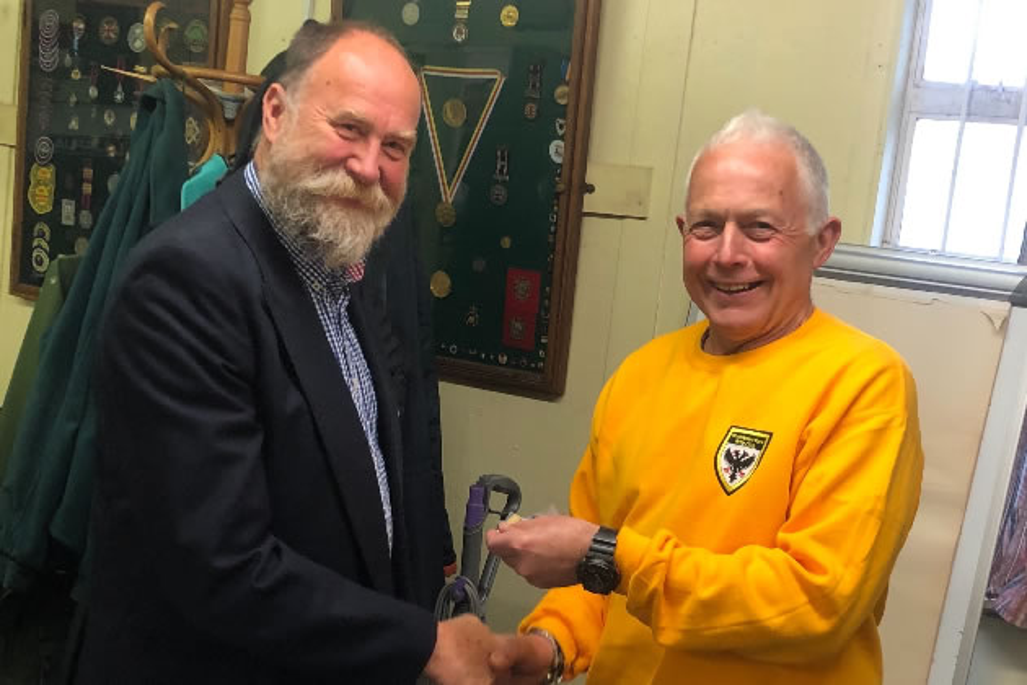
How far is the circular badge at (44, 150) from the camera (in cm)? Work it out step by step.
Edge pixels: (43, 135), (43, 165)
True span ≈ 8.7 cm
Span in pixels = 165 - 135 = 30 px
Focal length ≈ 940 px
Depth = focal length · true span / span in pixels = 940 · 8.7 / 30 = 272.6 cm
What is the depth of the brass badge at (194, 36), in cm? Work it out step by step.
Edge pixels: (195, 19), (195, 53)
True span ≈ 9.2 cm
Span in pixels = 53 - 19 = 34 px
Depth = focal length · true span / span in pixels = 940 · 9.2 / 34 = 254.4 cm
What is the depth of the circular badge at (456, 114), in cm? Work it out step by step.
Edge pixels: (454, 98), (454, 128)
True span ≈ 7.4 cm
Span in pixels = 128 - 98 = 30 px
Depth = focal length · true span / span in pixels = 940 · 7.4 / 30 = 231.9 cm
